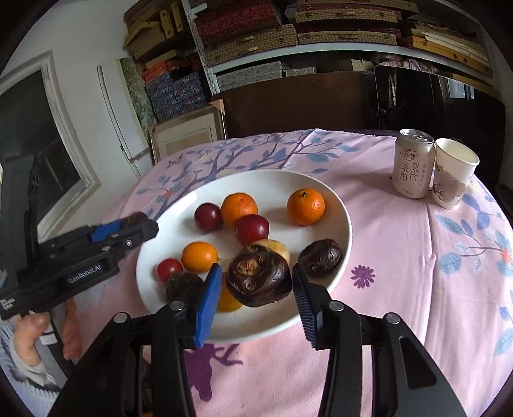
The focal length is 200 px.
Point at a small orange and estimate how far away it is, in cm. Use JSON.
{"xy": [305, 204], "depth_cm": 21.4}
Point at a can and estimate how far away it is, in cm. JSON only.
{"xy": [414, 158], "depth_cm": 18.8}
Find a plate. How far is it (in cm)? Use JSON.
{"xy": [271, 187], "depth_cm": 29.5}
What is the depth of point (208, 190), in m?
0.311
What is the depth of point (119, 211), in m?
0.398
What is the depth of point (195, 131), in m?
1.130
